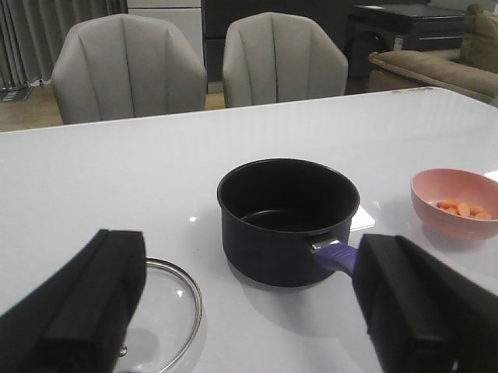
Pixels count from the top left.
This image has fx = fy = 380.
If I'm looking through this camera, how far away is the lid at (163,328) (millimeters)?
Somewhere near 394 mm.
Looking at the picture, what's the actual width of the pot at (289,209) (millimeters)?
Approximately 144 mm.
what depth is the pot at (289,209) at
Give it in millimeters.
That's 550 mm.
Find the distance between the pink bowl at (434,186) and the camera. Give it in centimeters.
Its depth is about 56.9 cm.
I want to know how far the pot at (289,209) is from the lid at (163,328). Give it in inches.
9.4 in or so.
